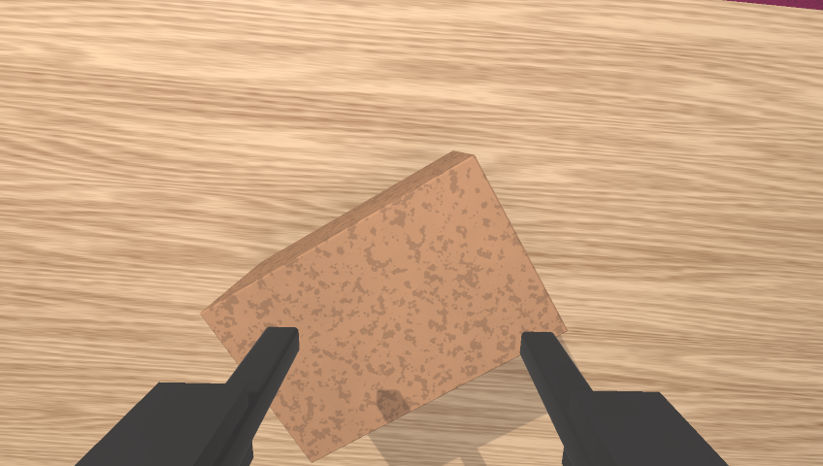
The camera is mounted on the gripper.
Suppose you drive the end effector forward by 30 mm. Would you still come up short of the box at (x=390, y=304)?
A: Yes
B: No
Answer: A: Yes
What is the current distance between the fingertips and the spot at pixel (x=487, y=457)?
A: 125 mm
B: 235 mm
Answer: B: 235 mm
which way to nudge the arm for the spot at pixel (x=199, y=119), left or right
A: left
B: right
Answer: A: left
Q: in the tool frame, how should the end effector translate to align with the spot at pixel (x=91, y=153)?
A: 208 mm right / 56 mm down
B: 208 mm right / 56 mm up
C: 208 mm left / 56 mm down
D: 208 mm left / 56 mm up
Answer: D: 208 mm left / 56 mm up
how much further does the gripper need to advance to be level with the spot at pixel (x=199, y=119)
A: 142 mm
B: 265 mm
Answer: A: 142 mm
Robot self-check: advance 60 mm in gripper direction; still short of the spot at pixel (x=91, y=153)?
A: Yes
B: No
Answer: A: Yes
